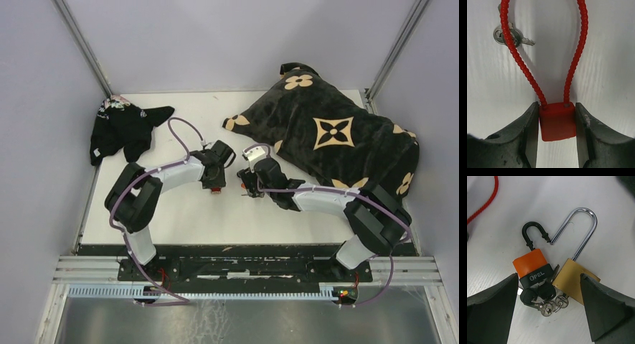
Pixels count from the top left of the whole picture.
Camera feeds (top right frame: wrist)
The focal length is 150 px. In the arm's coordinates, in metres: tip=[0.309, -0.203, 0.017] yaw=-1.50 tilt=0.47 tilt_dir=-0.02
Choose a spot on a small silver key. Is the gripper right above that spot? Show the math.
Small silver key: at (517, 36)
Going straight down, the gripper lands at: (557, 105)
Error right in the image ≈ -0.032 m
Error up in the image ≈ 0.064 m
Image right, in the arm's axes = (cos(yaw), sin(yaw)) = (cos(-1.50), sin(-1.50)) = (0.071, -0.997)
Image up, in the arm's axes = (-sin(yaw), cos(yaw)) = (0.997, 0.071)
Move = error right × image right + error up × image up = -0.032 × (0.071, -0.997) + 0.064 × (0.997, 0.071) = (0.062, 0.036) m
Target = tip + move = (0.309, -0.203) + (0.062, 0.036) = (0.371, -0.167) m
Distance to move = √(0.062² + 0.036²) = 0.072 m
Lined up (within 0.02 m)? 0.072 ≥ 0.02, so no
